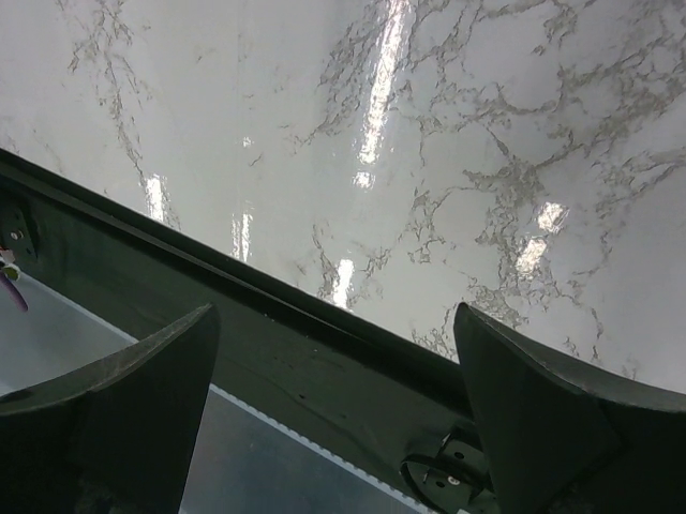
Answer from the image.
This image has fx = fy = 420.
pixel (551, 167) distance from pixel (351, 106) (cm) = 9.4
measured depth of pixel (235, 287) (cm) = 31.3
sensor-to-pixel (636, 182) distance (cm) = 16.3
